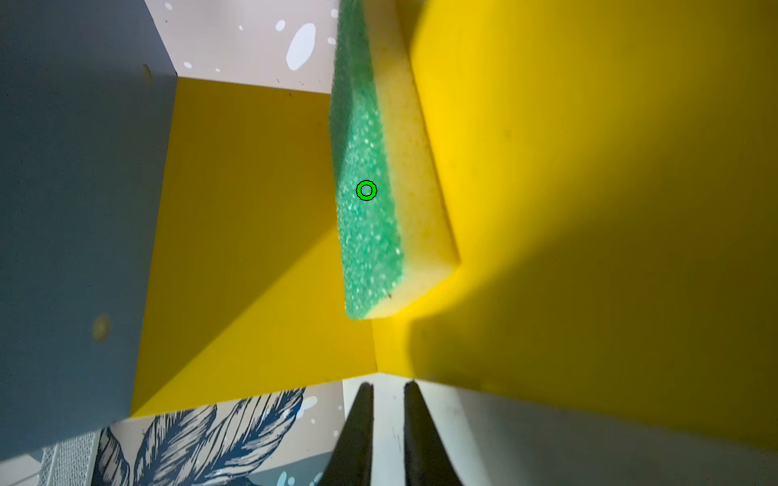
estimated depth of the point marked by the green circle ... 8.8cm.
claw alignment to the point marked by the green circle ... 0.6cm left, 6.1cm up.
